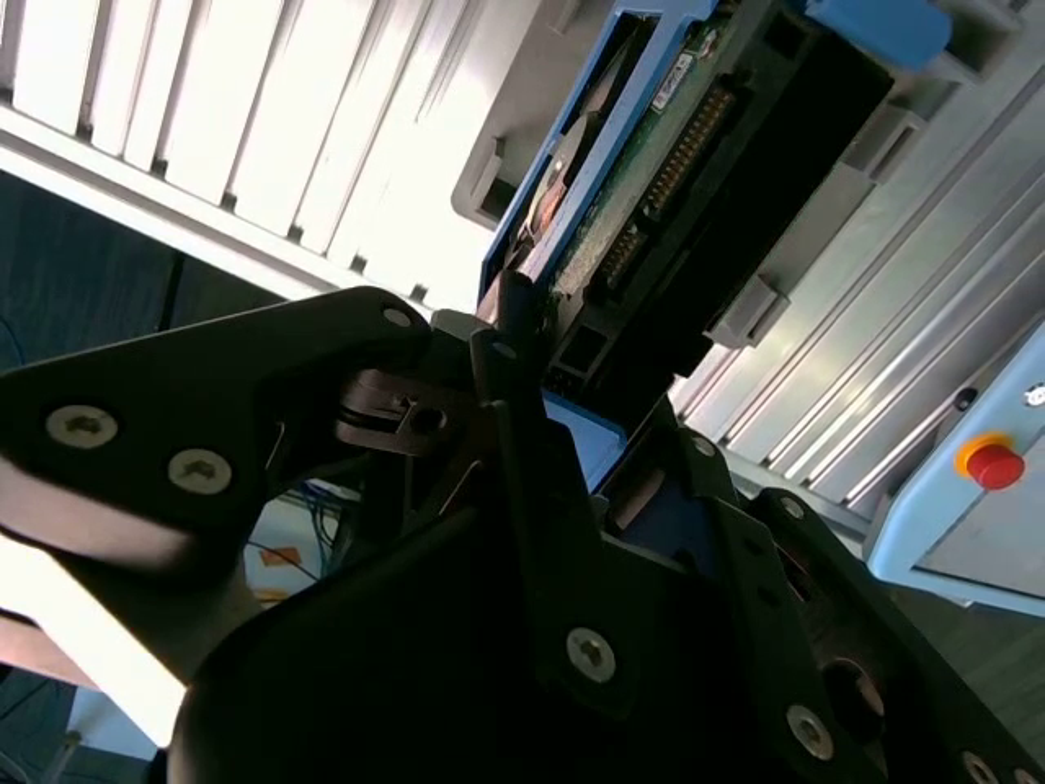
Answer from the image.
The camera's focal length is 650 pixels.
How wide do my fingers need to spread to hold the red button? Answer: About 3.1cm
